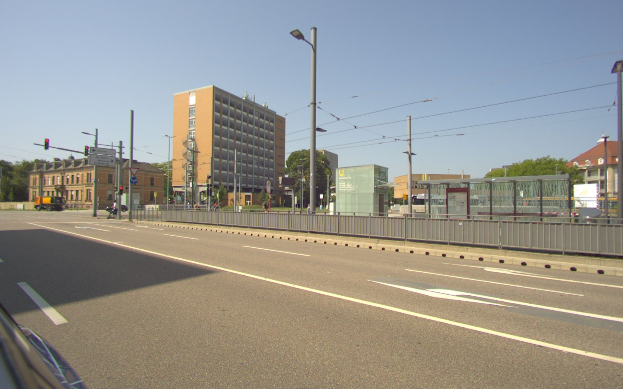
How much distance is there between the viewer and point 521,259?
8.46 metres

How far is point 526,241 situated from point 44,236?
59.6 ft

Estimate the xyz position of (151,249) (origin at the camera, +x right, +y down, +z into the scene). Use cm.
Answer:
(-483, 171, 1006)

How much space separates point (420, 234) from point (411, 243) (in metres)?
0.41

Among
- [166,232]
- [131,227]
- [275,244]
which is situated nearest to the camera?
[275,244]

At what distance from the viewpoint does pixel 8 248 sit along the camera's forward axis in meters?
10.2

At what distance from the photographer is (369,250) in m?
11.1

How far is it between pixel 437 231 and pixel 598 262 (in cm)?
385

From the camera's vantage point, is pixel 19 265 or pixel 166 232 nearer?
pixel 19 265

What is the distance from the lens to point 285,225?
14921mm

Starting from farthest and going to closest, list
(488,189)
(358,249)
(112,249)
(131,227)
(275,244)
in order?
1. (131,227)
2. (488,189)
3. (275,244)
4. (358,249)
5. (112,249)

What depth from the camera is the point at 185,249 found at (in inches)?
406

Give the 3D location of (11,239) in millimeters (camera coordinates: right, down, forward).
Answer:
(-11527, 1762, 12637)

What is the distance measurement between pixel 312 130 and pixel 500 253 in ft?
27.7

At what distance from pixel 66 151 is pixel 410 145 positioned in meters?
27.2

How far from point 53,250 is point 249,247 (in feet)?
19.0

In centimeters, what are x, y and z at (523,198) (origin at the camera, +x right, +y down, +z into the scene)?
(1202, 29, 1791)

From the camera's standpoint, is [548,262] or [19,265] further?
[548,262]

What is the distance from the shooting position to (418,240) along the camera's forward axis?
10.7 m

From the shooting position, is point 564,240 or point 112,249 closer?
point 564,240

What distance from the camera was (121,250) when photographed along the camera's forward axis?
9.70m

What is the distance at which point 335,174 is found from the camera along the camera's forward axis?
2653 centimetres

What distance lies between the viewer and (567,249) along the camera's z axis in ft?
27.1
